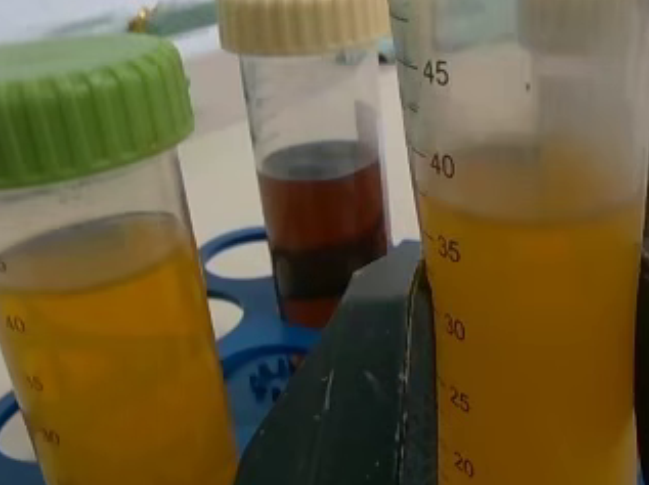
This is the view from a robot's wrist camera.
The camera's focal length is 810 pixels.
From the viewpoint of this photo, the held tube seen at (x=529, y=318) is 0.081 m away.
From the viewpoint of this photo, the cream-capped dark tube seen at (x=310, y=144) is 0.174 m away.
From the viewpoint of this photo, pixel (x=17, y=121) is 0.102 m away.
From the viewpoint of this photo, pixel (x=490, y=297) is 0.082 m away.
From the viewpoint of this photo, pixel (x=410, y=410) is 0.069 m away.
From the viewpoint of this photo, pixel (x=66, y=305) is 0.116 m away.
